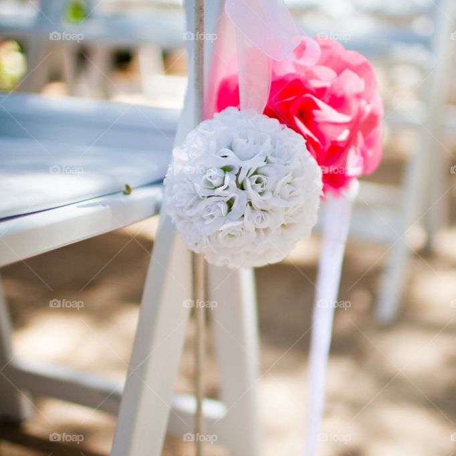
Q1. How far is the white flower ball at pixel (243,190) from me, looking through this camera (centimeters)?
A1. 79.2 centimetres

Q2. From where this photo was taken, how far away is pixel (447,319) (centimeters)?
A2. 174.9 centimetres

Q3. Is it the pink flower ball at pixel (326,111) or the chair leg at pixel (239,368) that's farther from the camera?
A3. the chair leg

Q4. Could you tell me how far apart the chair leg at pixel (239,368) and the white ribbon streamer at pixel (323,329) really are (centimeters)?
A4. 13.0 centimetres

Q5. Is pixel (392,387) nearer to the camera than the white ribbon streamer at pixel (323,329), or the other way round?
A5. the white ribbon streamer at pixel (323,329)

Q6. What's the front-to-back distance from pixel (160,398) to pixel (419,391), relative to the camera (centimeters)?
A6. 57.1 centimetres

